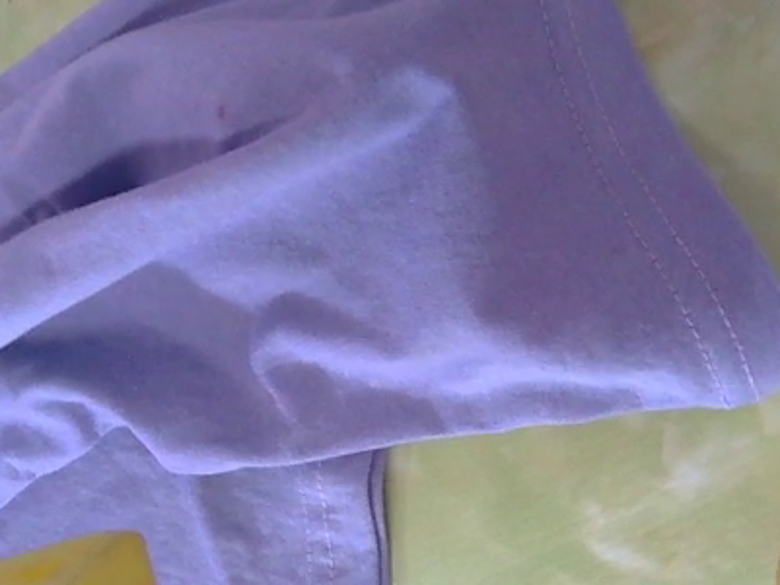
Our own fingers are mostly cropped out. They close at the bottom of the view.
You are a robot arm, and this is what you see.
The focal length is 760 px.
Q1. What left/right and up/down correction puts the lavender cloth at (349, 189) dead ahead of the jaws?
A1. left: 2.5 cm, then up: 1.4 cm

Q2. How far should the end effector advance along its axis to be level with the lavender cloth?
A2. 9.7 cm

